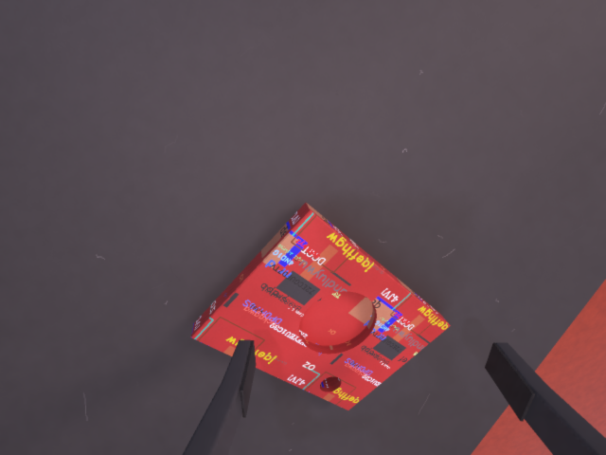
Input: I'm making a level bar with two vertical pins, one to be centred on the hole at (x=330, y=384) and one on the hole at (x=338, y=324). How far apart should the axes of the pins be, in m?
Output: 0.04
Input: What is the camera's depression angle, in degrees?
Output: 62
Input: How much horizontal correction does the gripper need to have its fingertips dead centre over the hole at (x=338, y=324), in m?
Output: 0.01
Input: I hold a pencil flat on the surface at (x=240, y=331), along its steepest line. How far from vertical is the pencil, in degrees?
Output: 90
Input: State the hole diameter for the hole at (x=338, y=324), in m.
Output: 0.04
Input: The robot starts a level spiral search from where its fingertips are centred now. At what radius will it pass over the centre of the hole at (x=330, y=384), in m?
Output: 0.05
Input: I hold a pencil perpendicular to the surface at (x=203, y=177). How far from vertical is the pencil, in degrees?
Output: 0
